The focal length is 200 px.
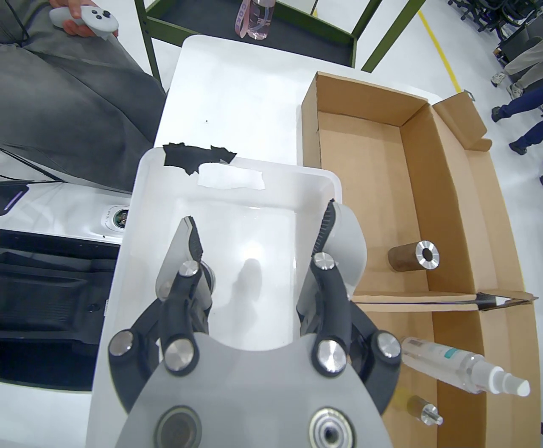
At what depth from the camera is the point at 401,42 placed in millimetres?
1587

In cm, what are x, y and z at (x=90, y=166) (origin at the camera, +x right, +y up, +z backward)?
(-39.7, 11.3, -44.7)

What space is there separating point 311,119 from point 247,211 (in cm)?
16.7

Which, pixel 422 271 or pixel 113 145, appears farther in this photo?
pixel 113 145

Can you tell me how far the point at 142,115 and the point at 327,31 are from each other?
28.33 inches

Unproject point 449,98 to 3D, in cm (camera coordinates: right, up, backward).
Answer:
(31.5, 19.9, -31.4)

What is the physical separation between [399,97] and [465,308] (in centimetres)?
32.9

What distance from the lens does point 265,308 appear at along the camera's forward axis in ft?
0.847

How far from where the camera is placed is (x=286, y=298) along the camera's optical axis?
0.266m

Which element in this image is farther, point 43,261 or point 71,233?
point 43,261

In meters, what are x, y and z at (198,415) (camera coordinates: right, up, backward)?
(-0.016, -0.048, -0.045)

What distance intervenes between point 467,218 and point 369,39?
6.300ft

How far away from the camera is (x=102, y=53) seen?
401mm

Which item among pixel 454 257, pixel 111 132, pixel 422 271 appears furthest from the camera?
pixel 111 132

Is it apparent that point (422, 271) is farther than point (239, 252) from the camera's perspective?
Yes

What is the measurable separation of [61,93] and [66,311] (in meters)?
0.488

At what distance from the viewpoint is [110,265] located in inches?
20.89

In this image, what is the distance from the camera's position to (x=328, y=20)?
1514 mm

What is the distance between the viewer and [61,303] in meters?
0.462

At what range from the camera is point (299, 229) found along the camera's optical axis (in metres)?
0.288

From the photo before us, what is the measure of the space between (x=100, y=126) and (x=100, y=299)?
16.14 inches

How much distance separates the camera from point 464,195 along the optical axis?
1.009ft

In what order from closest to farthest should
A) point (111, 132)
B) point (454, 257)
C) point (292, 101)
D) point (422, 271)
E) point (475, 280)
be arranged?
point (475, 280) → point (454, 257) → point (422, 271) → point (292, 101) → point (111, 132)
